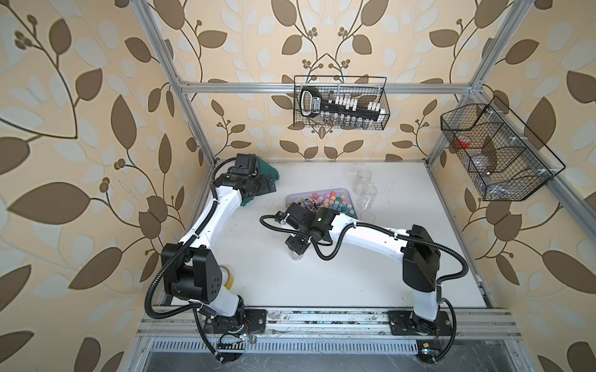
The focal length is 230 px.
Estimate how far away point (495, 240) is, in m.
0.839
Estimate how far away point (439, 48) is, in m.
0.832
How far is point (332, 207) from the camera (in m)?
1.030
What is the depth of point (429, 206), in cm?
105.1
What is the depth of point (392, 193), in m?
1.097
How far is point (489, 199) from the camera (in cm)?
87.5
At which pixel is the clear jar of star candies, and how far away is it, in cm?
(364, 175), 102.2 cm
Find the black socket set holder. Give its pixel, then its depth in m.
(348, 111), 0.841 m
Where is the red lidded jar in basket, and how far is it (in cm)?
(464, 142), 82.7 cm
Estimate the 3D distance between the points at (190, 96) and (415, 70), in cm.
93.7
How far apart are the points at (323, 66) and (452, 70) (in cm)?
50.5
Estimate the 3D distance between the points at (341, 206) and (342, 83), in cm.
52.3
